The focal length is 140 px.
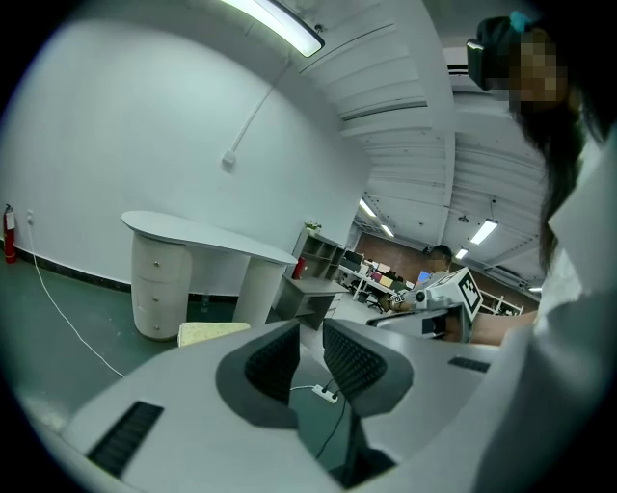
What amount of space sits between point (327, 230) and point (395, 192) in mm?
1996

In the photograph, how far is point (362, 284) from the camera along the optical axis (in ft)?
12.645

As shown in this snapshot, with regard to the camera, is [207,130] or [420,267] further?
[420,267]

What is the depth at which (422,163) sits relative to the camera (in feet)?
5.321

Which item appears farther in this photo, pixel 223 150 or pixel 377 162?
pixel 377 162

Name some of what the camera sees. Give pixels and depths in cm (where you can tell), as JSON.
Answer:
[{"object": "stool", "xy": [212, 331], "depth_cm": 53.1}, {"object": "power strip", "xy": [326, 393]}, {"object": "white table", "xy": [208, 237], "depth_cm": 74.8}]

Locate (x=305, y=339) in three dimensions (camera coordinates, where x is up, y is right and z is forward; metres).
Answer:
(-1.194, -0.052, 1.678)

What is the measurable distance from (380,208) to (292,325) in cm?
445.5

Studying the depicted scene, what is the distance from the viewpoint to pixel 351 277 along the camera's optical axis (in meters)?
4.103

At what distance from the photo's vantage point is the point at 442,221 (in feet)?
8.631

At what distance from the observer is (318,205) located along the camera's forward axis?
5.759ft

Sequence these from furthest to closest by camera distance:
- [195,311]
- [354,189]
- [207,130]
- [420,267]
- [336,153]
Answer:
[420,267] → [354,189] → [336,153] → [195,311] → [207,130]

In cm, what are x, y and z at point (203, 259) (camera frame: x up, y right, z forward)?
(-11.4, -91.6, 110.6)

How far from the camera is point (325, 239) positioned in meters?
1.818

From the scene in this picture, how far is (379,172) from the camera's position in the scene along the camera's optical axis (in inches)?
94.71

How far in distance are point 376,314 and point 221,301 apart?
3.425m

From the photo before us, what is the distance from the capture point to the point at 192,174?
0.877 meters

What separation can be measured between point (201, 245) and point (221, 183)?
2.240 ft
